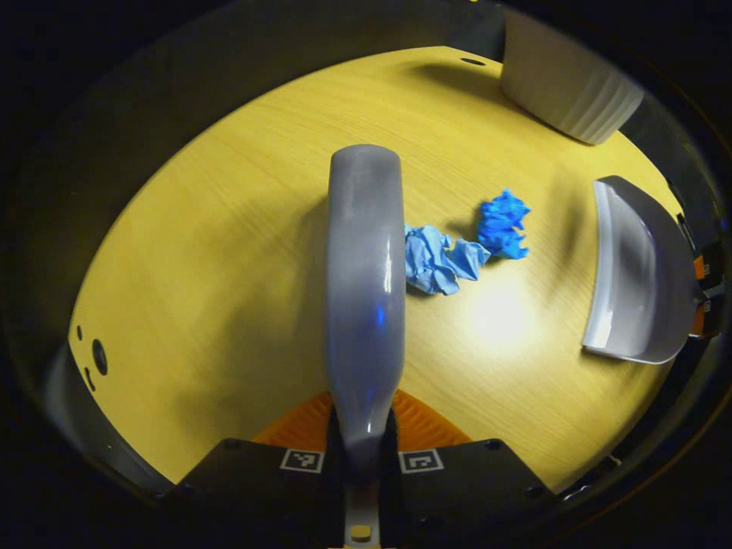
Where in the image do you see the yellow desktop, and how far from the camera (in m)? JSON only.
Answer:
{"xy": [195, 290], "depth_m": 0.157}

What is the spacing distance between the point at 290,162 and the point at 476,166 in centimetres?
16.0

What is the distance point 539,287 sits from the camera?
155 mm

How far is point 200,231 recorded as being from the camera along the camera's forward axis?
0.166 meters

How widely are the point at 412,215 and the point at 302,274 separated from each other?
3.58 inches

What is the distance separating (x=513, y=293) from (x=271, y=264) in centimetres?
17.6

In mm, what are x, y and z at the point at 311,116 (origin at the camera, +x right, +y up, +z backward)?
(-54, 182, -193)

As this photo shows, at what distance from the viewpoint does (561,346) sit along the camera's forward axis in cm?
14.3

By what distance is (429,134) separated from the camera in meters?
0.188

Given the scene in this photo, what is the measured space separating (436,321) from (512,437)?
14.0 cm

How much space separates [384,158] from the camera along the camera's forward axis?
0.111m

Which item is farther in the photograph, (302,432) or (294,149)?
(294,149)

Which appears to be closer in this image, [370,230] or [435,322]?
[370,230]

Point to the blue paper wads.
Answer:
(462,244)

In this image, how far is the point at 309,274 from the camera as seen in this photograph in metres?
0.161

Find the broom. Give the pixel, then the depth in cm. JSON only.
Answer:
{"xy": [364, 282], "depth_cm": 9.6}

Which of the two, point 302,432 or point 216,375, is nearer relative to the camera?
point 302,432

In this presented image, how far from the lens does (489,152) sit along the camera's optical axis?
0.601ft

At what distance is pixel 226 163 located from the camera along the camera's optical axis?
0.593 ft

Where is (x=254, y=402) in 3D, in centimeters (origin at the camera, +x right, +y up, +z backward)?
(-8.2, -10.7, -14.2)

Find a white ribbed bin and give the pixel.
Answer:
(566, 84)
